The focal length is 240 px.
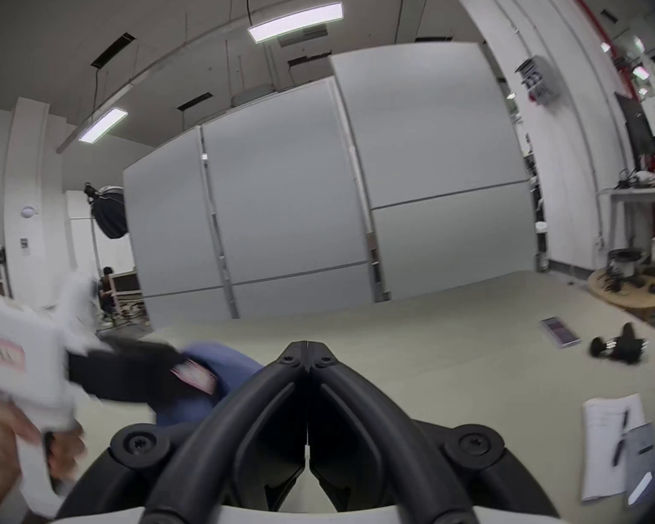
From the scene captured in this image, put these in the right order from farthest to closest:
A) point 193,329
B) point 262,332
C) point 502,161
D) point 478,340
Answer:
point 502,161
point 193,329
point 262,332
point 478,340

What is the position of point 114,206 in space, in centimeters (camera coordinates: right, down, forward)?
(-295.3, -72.5, 244.2)

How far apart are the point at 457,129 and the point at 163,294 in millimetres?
2529

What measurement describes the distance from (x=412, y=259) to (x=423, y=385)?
1.032 m

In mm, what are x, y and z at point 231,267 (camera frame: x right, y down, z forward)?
(-669, 46, 1603)

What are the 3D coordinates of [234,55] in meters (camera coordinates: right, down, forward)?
(-2.171, -5.037, 4.173)

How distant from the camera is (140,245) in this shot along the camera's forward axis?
1.684 m

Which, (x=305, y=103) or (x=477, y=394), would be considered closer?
(x=477, y=394)

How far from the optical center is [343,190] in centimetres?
143.3

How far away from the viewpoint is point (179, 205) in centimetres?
157.1

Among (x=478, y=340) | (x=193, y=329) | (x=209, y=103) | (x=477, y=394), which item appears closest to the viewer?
(x=477, y=394)

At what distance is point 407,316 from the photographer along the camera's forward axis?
35.01 inches

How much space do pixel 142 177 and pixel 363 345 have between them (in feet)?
6.946

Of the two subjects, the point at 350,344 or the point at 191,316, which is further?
the point at 191,316

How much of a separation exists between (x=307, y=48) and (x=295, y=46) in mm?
351

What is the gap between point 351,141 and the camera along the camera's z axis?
1.381 m

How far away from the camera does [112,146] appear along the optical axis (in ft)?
16.869

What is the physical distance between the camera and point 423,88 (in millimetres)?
1242

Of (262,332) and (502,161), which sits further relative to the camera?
(502,161)

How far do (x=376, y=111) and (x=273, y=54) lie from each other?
18.688 ft

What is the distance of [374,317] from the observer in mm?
955

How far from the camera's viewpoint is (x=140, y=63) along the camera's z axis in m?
2.987

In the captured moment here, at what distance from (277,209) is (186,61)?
576.3cm
